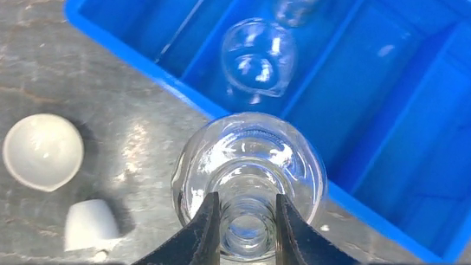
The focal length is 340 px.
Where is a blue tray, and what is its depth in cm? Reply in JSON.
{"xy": [410, 91], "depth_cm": 28.8}
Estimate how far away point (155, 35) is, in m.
0.32
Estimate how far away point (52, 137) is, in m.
0.30
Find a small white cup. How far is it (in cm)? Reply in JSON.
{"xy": [92, 225], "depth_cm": 28.0}
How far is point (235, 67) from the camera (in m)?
0.26
